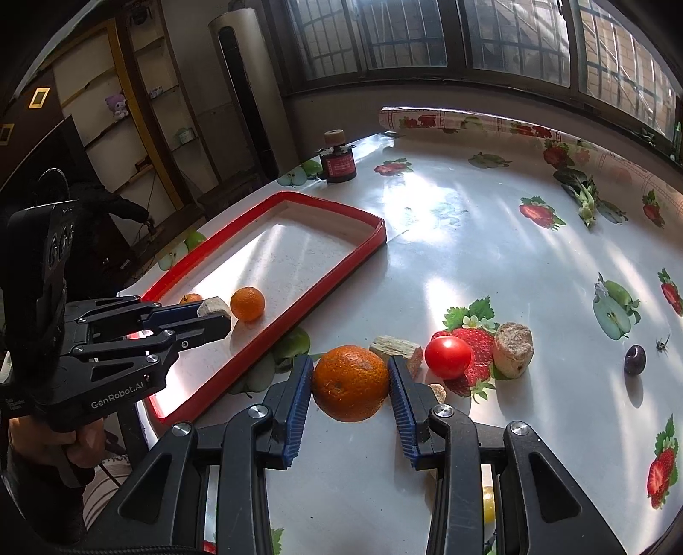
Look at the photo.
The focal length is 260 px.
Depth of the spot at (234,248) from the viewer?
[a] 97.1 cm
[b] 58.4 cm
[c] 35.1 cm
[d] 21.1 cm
c
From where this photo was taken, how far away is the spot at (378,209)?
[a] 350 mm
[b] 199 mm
a
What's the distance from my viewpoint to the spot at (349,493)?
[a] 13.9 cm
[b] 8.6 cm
a
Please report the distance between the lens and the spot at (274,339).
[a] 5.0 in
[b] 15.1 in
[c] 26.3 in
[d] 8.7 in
d
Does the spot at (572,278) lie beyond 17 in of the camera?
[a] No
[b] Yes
a
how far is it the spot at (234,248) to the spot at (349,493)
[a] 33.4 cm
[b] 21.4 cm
a
